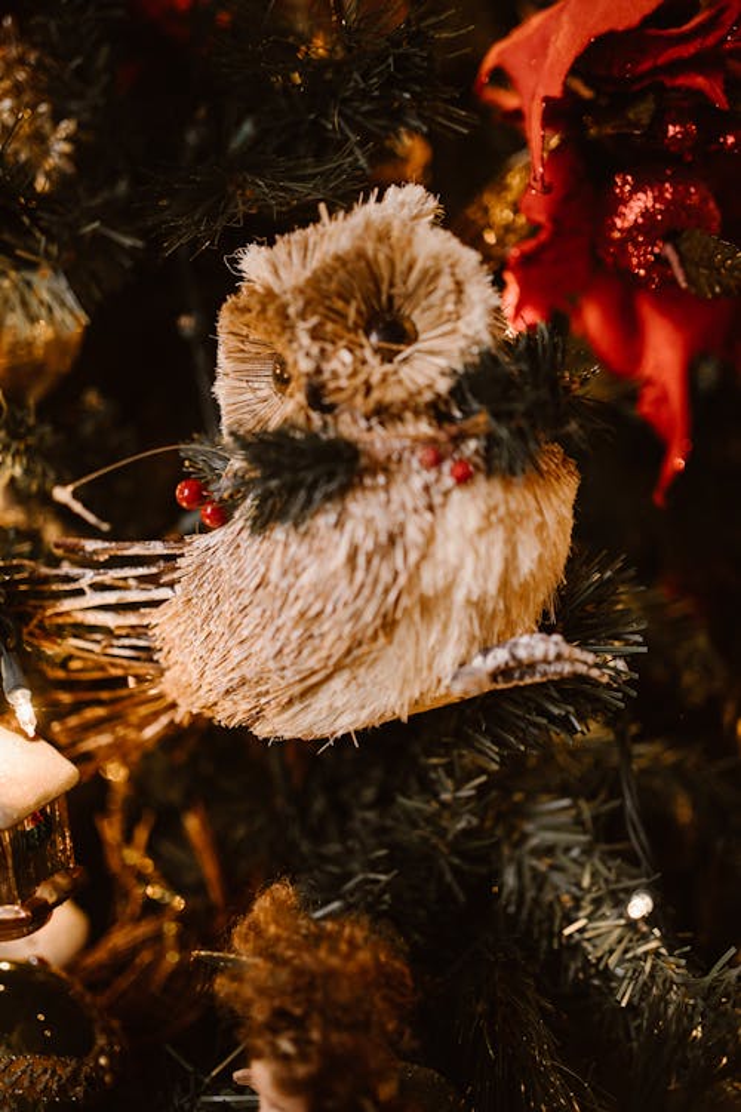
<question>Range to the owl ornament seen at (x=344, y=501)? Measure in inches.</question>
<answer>11.0 inches</answer>
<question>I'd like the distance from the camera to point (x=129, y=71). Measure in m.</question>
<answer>0.394 meters</answer>
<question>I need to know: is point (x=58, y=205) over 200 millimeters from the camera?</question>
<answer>yes</answer>
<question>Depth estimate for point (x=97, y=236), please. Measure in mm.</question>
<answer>376 millimeters</answer>
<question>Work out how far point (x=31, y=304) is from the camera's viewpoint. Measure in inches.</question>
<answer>15.1 inches</answer>
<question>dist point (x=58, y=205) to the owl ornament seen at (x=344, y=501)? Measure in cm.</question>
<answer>14.9 centimeters</answer>
